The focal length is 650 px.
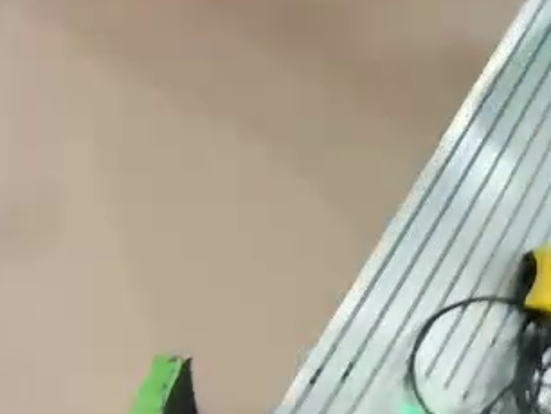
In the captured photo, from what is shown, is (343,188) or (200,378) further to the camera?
(343,188)

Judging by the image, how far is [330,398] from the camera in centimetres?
73.7

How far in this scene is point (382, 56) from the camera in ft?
2.159

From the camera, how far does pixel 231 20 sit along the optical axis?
626 millimetres

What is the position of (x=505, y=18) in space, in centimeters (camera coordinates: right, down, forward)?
(26.3, -22.0, 70.5)

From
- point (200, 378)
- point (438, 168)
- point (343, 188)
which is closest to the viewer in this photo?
point (200, 378)

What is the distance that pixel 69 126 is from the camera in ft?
1.889

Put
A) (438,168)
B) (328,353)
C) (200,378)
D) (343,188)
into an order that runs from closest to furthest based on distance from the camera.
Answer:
1. (200,378)
2. (343,188)
3. (328,353)
4. (438,168)

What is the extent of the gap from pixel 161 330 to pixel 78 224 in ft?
0.387

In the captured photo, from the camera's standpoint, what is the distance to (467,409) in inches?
30.17

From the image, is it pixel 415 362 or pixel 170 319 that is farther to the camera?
pixel 415 362

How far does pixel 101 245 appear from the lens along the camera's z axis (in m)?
0.568

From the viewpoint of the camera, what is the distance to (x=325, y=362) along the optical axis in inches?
29.25

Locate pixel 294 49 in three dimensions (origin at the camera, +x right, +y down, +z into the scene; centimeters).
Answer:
(1.7, -15.6, 63.7)

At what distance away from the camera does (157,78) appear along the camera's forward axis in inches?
23.67

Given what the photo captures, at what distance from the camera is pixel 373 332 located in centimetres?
76.0

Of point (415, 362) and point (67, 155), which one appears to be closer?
point (67, 155)

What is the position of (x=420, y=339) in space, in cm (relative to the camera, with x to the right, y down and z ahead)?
(17.3, 16.2, 76.9)

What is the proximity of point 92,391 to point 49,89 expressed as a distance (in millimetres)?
272

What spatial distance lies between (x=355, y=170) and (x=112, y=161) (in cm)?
23.2

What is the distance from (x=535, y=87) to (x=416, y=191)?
10.11 inches

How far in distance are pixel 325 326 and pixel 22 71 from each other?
36.8 cm

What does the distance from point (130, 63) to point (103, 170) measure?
0.103m
